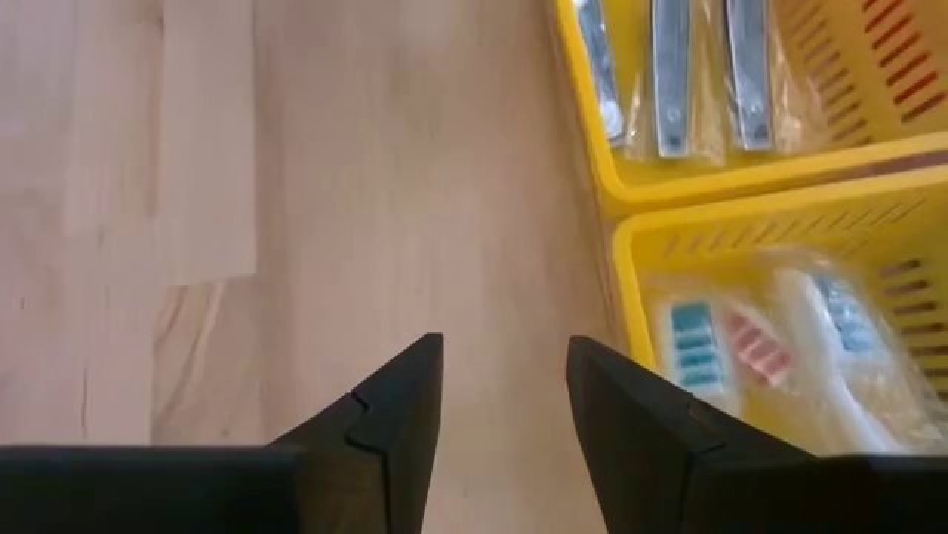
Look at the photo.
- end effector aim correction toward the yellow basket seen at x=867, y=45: right: 12.6 cm, up: 7.0 cm
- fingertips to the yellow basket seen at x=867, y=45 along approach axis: 8.6 cm
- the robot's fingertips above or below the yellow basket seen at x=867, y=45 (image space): below
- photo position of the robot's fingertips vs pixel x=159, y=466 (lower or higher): higher
